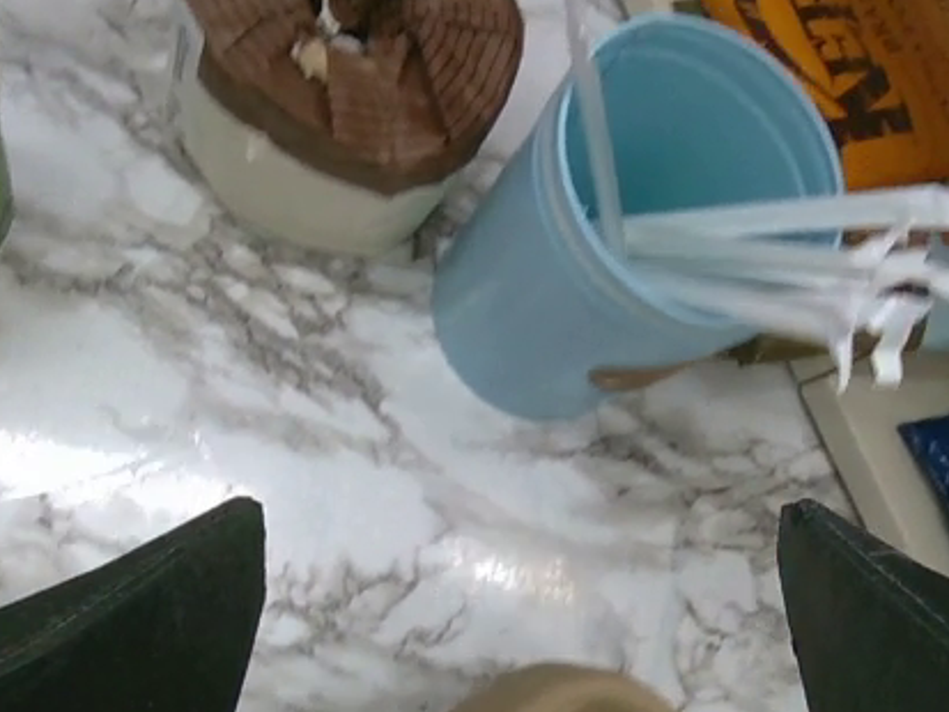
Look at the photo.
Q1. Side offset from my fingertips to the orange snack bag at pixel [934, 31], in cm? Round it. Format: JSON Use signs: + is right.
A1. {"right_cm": 21}

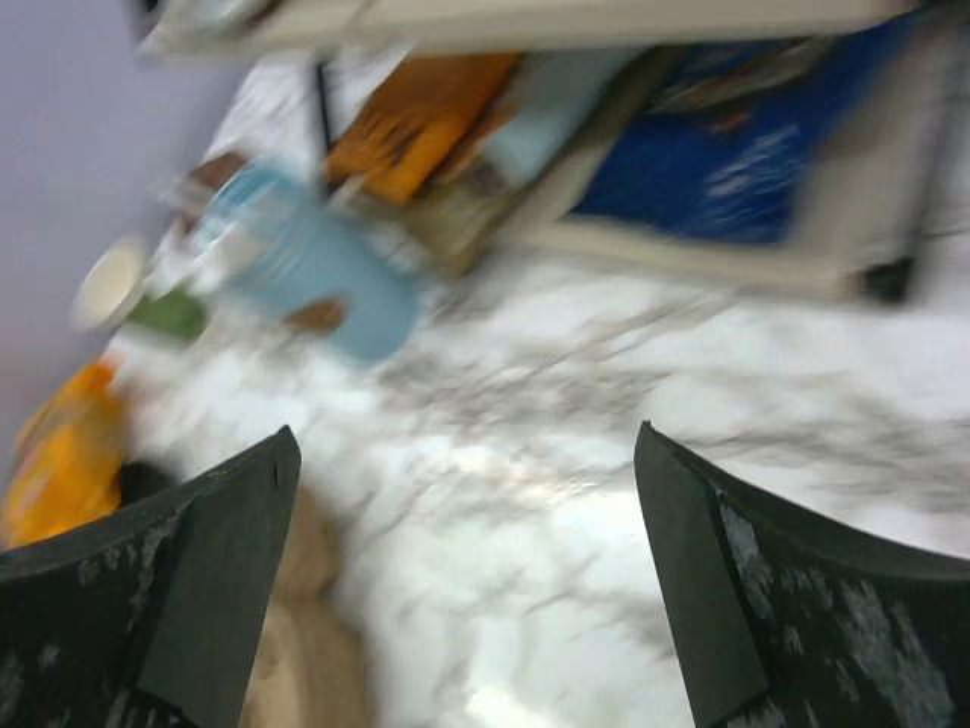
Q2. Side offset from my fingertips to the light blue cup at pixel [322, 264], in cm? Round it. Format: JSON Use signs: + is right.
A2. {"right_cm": -11}

